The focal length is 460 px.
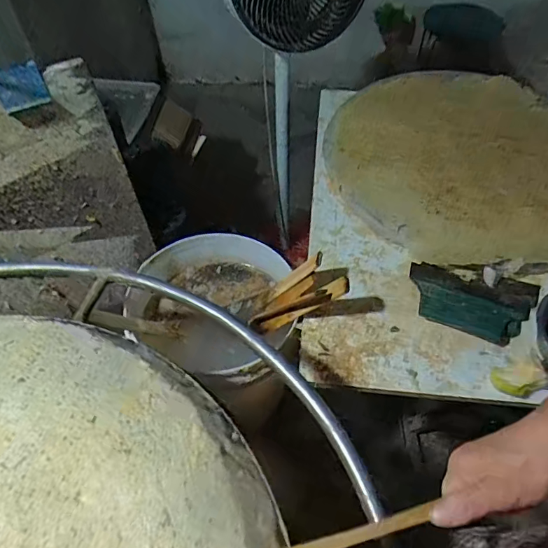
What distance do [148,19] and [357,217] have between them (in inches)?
74.08

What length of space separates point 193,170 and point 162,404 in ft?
3.801

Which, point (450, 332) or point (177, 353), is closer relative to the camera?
point (450, 332)

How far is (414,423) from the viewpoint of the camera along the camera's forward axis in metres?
1.216

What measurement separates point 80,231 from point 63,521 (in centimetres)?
57.2

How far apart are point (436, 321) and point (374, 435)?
627 millimetres

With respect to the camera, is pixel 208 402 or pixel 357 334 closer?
pixel 208 402

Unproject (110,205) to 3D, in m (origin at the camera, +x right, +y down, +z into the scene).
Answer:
(-0.299, -0.125, 0.858)

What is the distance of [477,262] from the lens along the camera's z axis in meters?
0.798

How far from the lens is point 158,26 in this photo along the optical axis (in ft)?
8.265

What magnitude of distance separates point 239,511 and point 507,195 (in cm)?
75.9

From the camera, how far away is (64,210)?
819 mm

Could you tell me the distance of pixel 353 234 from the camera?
0.846m

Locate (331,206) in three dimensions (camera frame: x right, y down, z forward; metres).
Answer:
(0.114, -0.134, 0.905)

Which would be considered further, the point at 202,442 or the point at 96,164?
the point at 96,164

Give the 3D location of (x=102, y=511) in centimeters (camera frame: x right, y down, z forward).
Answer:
(-14.7, 20.5, 39.7)

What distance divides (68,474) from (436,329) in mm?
549

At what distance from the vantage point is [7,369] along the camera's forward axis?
1.597ft

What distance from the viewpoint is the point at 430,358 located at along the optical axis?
68.8cm

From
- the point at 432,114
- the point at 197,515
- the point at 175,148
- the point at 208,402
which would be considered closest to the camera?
the point at 197,515

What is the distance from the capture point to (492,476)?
34.8 centimetres

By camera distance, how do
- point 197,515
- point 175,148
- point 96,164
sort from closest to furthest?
point 197,515
point 96,164
point 175,148

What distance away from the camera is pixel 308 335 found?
712 mm
